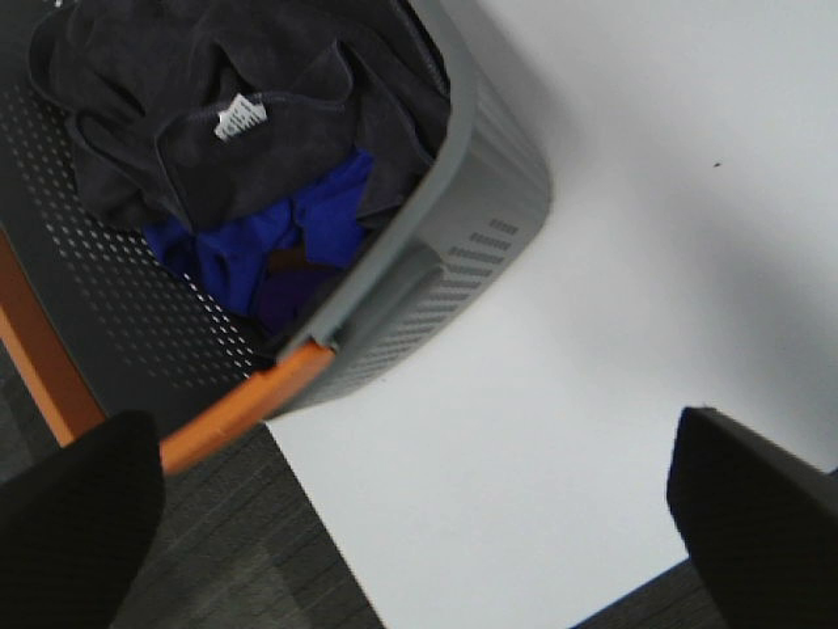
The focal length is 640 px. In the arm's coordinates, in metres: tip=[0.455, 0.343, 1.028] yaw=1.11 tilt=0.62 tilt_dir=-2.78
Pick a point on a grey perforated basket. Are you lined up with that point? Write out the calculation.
Grey perforated basket: pixel (458, 223)
Going straight down, the gripper lands at: (636, 362)
Offset right in the picture ≈ -0.055 m
Offset up in the picture ≈ 0.066 m
Picture right, in the arm's axes = (cos(yaw), sin(yaw)) = (cos(1.11), sin(1.11)) = (0.445, 0.896)
Picture up, in the arm's axes = (-sin(yaw), cos(yaw)) = (-0.896, 0.445)
Move = offset right * picture right + offset up * picture up = -0.055 * (0.445, 0.896) + 0.066 * (-0.896, 0.445) = (-0.084, -0.020) m
Goal = tip + move = (0.455, 0.343) + (-0.084, -0.020) = (0.371, 0.323) m
Length of the move = sqrt((-0.084)^2 + (-0.020)^2) = 0.086 m
Lined up (within 0.02 m)? 0.086 >= 0.02, so no
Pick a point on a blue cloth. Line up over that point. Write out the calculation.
Blue cloth: pixel (275, 241)
Going straight down, the gripper lands at: (636, 362)
Offset right in the picture ≈ -0.220 m
Offset up in the picture ≈ 0.072 m
Picture right, in the arm's axes = (cos(yaw), sin(yaw)) = (cos(1.11), sin(1.11)) = (0.445, 0.896)
Picture up, in the arm's axes = (-sin(yaw), cos(yaw)) = (-0.896, 0.445)
Move = offset right * picture right + offset up * picture up = -0.220 * (0.445, 0.896) + 0.072 * (-0.896, 0.445) = (-0.162, -0.165) m
Goal = tip + move = (0.455, 0.343) + (-0.162, -0.165) = (0.293, 0.178) m
Length of the move = sqrt((-0.162)^2 + (-0.165)^2) = 0.231 m
Lined up already (within 0.02 m)? 0.231 >= 0.02, so no
